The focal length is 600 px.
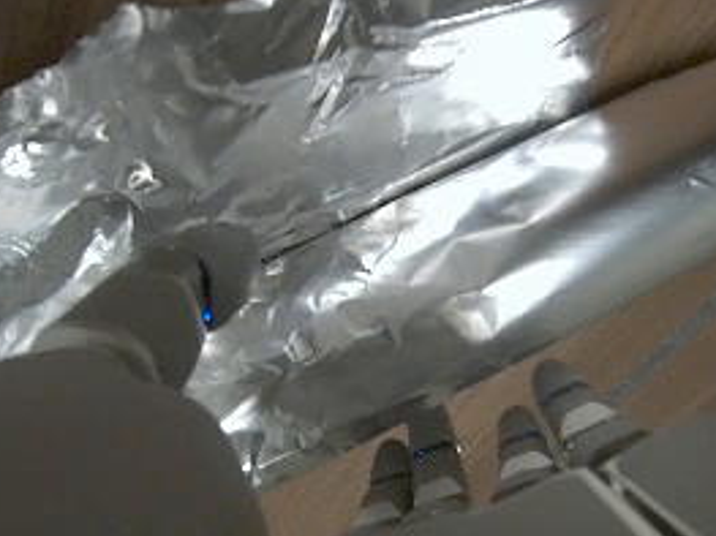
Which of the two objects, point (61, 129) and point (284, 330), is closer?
point (61, 129)

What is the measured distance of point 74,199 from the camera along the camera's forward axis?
14.2cm

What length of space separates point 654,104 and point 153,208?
5.33 inches

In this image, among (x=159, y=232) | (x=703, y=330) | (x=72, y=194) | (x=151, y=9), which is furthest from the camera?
(x=703, y=330)

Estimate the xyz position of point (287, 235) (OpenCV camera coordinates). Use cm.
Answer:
(-2.1, -0.8, 17.6)

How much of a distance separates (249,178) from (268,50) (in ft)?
0.114

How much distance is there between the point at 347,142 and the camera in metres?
0.164

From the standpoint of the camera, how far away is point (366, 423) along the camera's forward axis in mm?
160

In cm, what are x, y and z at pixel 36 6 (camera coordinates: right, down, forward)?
(-6.3, -4.6, 12.4)

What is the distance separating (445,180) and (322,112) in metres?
0.041

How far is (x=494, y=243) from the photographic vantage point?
0.163m

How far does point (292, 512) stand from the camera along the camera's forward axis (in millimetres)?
302

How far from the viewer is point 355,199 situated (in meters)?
0.177

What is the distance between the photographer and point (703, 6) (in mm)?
185

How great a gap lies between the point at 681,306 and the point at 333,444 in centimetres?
21.3

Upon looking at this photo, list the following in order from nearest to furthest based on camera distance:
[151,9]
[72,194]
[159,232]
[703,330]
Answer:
[151,9]
[72,194]
[159,232]
[703,330]

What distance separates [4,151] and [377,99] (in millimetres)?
84

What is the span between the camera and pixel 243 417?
0.507 ft

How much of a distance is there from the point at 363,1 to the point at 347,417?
3.54 inches

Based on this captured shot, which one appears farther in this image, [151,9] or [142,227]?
[142,227]

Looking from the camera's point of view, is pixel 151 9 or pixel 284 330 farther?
pixel 284 330

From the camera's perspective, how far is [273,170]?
162mm

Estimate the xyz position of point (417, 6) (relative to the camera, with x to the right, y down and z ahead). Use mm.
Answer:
(13, -51, 142)
